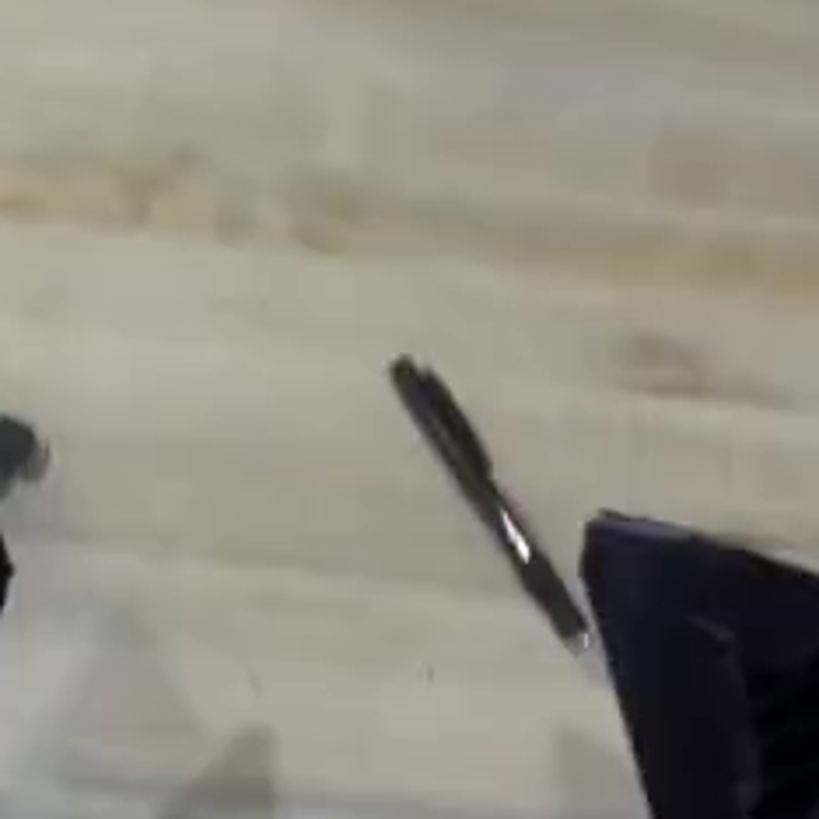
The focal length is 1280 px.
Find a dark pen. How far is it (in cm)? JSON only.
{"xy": [446, 428], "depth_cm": 49.8}
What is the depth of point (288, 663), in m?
0.472
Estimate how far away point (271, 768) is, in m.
0.460
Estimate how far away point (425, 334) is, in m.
0.518
